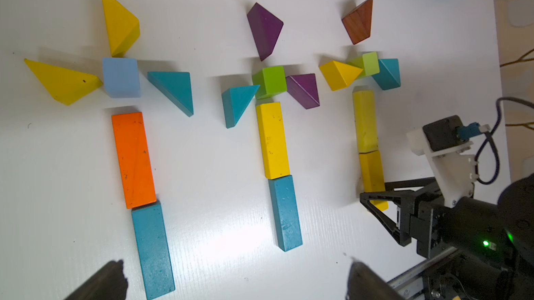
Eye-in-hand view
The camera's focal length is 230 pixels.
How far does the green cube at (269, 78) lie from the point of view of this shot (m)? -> Maybe 0.270 m.
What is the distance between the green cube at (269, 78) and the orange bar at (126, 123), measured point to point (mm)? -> My estimate is 164 mm.
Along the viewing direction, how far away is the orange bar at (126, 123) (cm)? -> It's roughly 22.9 cm from the lens.
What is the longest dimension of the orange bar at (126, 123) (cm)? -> 8.8 cm or so.
